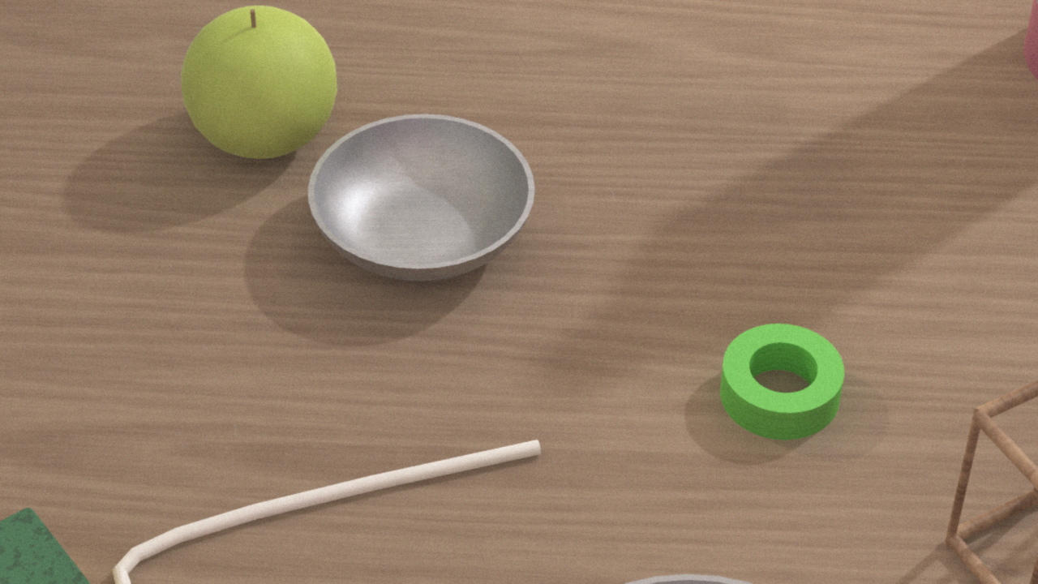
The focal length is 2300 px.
The bowl located at <421, 196> — depth, in millimetres?
=> 1170mm from the camera.
is point <508, 534> further away than 560mm from cam
=> yes
Which of point <778, 493> and point <327, 122> is at the greater distance from the camera?
=> Point <327, 122> is more distant.
How far from point <984, 418> is the bowl located at <421, 196>, in millimetres?
=> I'd say 340mm.
I'd like the distance from the camera to point <963, 384>. Answer in millimetres.
=> Roughly 1087mm.
What's the range from the camera to point <1002, 360>, in millimetres?
=> 1098mm or so.
Distance, point <327, 122> to point <924, 451>, in millimetres?
=> That's roughly 367mm.
what depth is point <924, 451> at
Answer in millimetres.
=> I'd say 1058mm.
